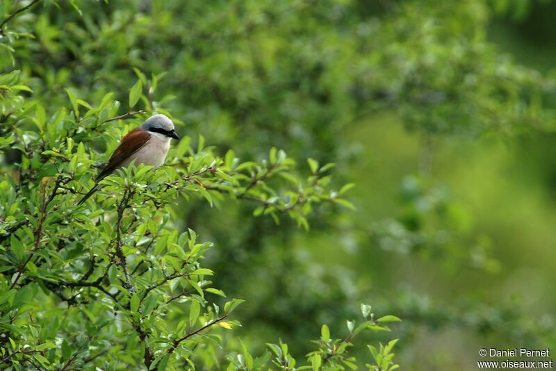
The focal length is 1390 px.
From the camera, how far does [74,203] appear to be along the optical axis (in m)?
5.94

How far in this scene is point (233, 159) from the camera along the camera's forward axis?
23.1ft

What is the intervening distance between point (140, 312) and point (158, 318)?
0.34 ft

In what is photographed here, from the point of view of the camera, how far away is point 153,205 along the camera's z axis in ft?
20.1

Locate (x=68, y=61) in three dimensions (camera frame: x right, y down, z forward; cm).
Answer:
(-158, -93, 1046)

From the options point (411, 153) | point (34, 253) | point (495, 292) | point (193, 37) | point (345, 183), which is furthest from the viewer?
point (495, 292)

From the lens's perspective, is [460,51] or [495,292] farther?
[495,292]

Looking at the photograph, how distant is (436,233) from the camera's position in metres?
13.5

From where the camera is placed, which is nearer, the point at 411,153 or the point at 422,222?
the point at 422,222

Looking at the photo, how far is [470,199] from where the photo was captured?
79.8ft

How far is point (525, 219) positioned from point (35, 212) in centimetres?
2288

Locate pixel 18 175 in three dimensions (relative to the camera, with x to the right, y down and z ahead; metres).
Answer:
(-1.27, -0.05, 6.78)

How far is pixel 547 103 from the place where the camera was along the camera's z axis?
24.2 meters

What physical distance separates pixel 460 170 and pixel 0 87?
18799mm

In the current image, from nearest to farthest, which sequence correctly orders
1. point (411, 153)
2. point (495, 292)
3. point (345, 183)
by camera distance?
point (345, 183), point (411, 153), point (495, 292)

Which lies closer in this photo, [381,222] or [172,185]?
[172,185]

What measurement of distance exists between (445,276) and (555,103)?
340 inches

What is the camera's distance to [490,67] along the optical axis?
1284cm

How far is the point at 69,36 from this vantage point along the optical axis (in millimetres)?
10125

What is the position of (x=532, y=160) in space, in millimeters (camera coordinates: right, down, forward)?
(4800, -466, 26250)

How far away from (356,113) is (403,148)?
37.1ft

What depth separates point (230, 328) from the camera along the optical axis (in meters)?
5.94

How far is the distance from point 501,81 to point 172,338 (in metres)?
8.08
